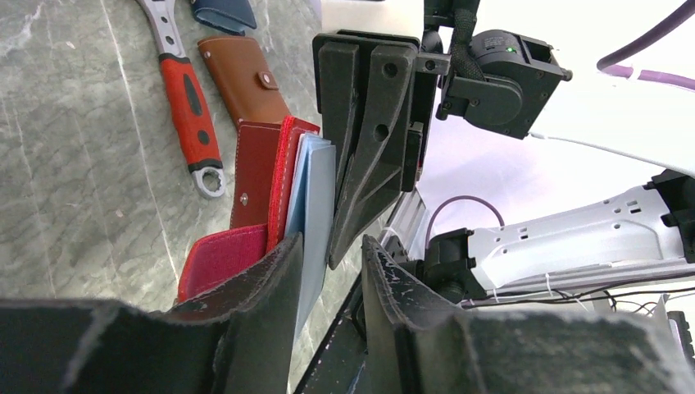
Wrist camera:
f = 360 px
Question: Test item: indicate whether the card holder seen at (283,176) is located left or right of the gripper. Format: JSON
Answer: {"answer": "left"}

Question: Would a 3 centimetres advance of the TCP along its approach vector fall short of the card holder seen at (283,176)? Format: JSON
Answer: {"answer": false}

